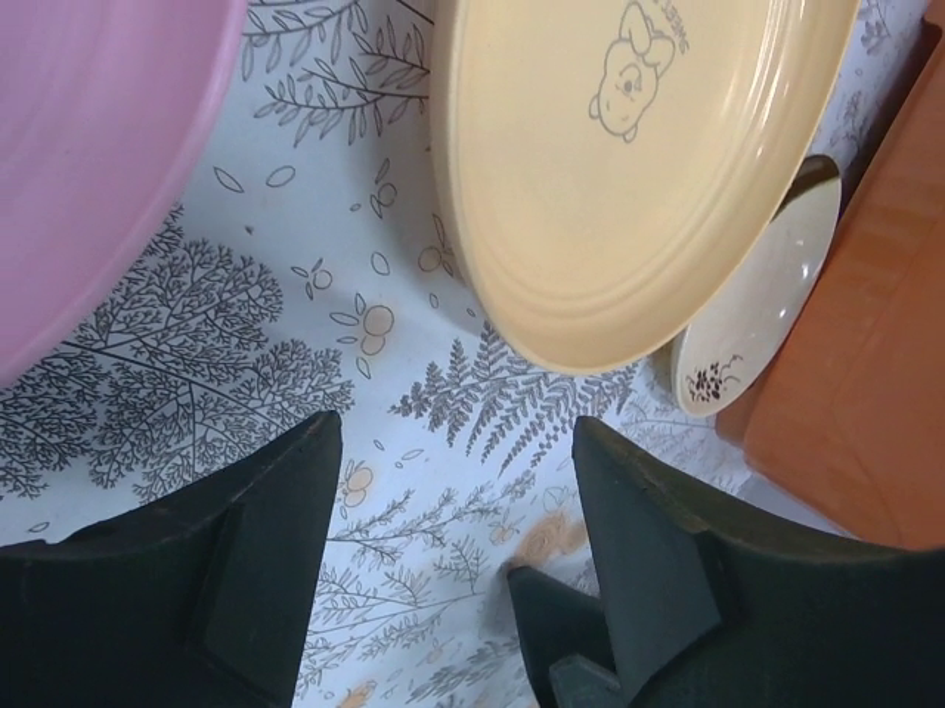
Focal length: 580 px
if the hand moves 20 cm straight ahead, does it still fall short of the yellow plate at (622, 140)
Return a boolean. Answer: false
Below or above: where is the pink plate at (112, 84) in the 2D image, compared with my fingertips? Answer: above
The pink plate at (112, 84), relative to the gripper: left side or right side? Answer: left
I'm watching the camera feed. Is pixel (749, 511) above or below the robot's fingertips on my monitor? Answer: below
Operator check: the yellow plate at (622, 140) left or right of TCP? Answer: right
